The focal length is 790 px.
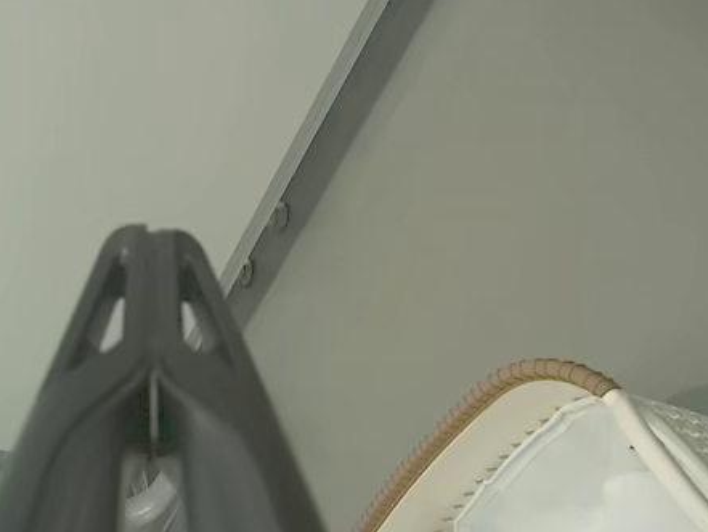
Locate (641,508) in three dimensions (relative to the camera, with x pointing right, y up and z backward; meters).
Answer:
(0.154, -0.134, -0.516)

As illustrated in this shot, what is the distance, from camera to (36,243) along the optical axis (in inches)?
30.76

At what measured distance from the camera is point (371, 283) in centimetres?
82.2

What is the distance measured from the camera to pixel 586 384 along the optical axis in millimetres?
433

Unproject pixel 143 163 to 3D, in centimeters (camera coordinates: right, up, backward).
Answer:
(-20.6, 10.2, -77.0)

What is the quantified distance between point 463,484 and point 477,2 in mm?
441

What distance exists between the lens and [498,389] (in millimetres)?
476

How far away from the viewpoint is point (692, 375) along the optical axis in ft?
1.84

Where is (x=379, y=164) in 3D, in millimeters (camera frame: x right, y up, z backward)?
(24, 104, -842)

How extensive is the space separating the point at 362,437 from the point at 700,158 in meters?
0.39

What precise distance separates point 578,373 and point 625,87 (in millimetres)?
277

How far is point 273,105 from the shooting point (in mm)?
785

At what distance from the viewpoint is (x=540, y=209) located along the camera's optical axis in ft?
2.21

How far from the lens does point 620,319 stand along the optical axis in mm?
606

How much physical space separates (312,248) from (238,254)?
83mm

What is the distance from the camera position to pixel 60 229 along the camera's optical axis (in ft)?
2.56
